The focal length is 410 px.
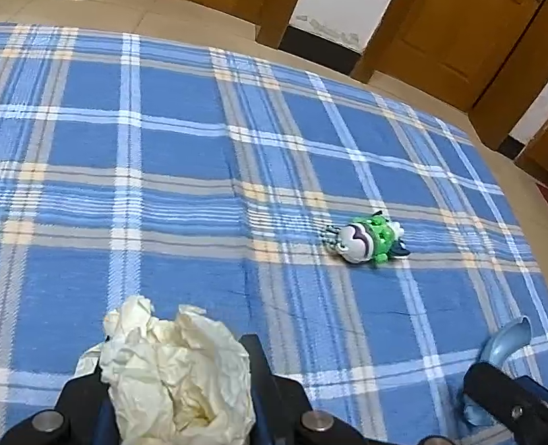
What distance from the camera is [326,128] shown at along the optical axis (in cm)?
28.7

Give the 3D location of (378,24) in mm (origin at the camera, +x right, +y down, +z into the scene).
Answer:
(491, -850, 1580)

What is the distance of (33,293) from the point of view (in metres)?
0.135

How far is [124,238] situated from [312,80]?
227 mm

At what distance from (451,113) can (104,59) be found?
86.99 inches

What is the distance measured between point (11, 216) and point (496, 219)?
0.354 m

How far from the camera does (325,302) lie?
19.0cm

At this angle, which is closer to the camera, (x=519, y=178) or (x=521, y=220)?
(x=521, y=220)

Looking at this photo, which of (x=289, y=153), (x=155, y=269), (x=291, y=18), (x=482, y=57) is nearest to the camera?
(x=155, y=269)

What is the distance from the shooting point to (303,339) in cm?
17.2

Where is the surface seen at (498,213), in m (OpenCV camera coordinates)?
(0.208, -0.010, 0.330)

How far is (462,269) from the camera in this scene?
0.251 meters

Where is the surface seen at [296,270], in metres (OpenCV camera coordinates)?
(0.011, 0.023, 0.194)

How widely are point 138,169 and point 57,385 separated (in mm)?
115

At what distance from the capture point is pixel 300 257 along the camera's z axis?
20.1cm

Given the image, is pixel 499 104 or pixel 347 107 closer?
pixel 347 107

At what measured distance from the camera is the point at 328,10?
1.540 m

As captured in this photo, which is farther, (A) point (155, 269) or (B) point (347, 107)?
(B) point (347, 107)

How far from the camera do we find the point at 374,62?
1.729m

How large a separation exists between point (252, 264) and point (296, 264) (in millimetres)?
23

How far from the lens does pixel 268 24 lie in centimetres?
159.3

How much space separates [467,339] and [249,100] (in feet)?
0.684

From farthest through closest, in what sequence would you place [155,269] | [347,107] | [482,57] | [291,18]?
[482,57] → [291,18] → [347,107] → [155,269]
